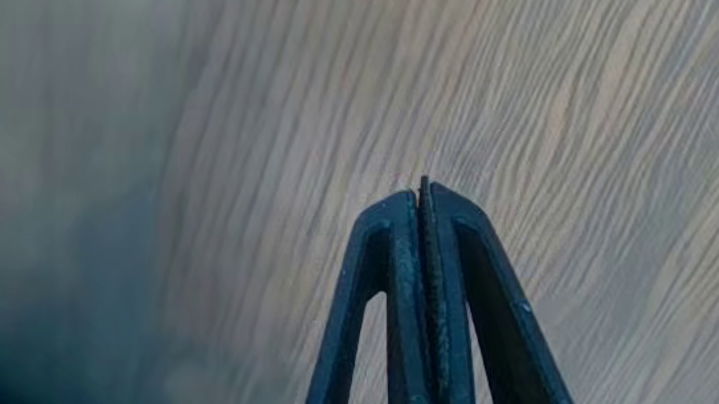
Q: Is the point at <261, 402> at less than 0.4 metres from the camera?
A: No.
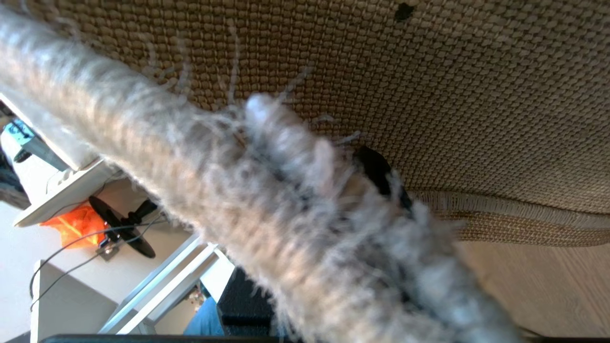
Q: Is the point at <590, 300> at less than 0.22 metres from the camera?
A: No.
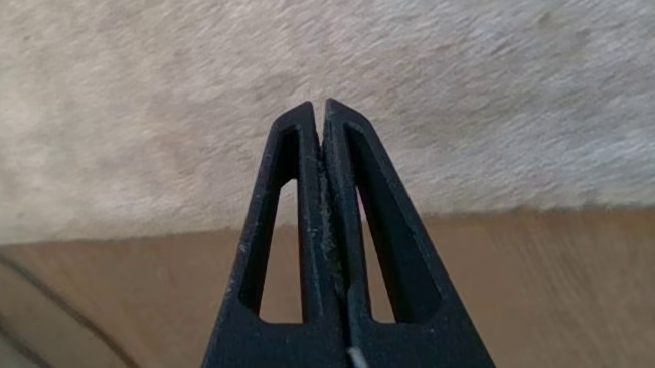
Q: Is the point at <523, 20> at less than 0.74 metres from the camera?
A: Yes.
